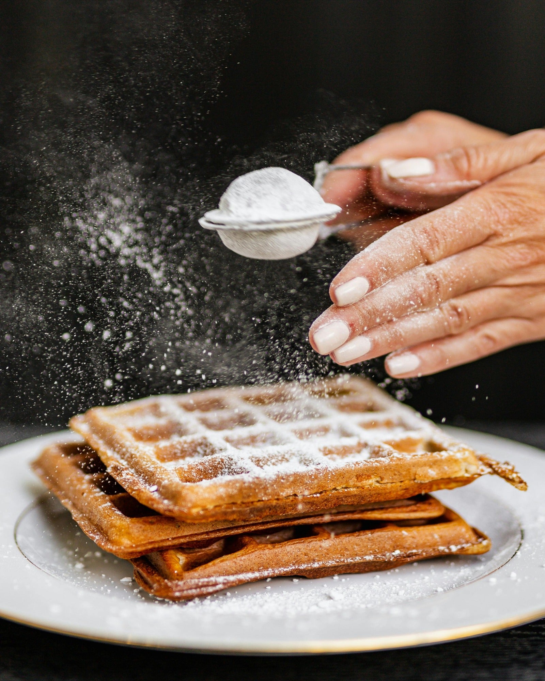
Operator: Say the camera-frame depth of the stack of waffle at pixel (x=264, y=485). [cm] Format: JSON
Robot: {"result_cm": 35.1}
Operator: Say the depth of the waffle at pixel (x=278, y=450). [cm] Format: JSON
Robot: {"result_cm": 37.6}
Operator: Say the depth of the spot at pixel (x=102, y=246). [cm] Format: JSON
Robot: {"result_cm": 43.9}
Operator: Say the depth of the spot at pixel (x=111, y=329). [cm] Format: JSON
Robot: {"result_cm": 43.3}
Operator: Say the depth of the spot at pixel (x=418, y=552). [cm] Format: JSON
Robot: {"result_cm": 36.9}
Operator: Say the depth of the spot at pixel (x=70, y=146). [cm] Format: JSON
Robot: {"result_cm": 43.0}
